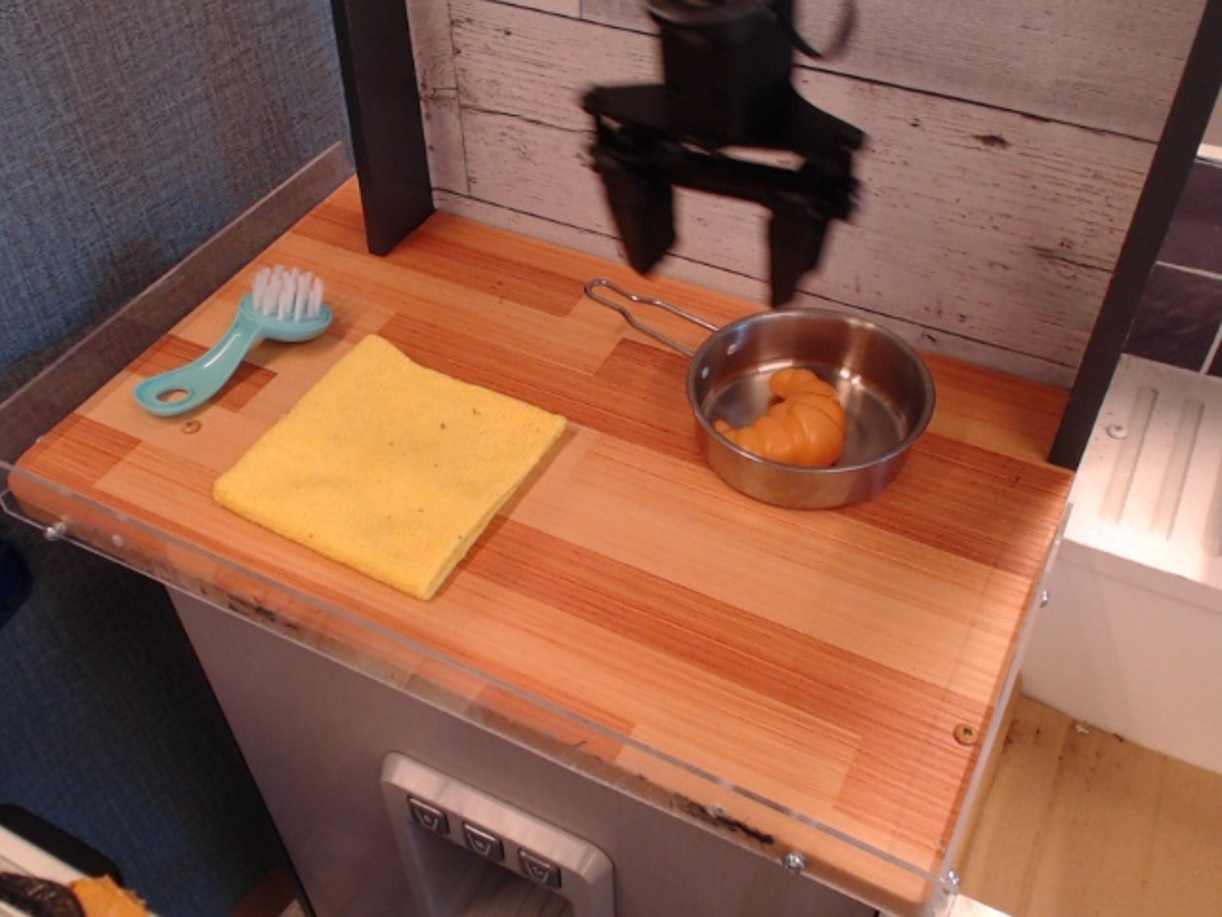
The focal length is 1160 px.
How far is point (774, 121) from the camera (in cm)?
38.2
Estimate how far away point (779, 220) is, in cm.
38.7
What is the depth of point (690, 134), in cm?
38.2
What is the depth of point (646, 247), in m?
0.43
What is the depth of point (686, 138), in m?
0.38
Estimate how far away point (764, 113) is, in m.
0.39
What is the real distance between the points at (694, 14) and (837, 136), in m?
0.06
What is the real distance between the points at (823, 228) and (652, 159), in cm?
6.5
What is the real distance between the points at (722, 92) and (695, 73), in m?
0.01
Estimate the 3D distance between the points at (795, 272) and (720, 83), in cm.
7.1
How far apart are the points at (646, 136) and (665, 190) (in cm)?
2.4
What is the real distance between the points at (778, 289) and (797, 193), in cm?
4.2
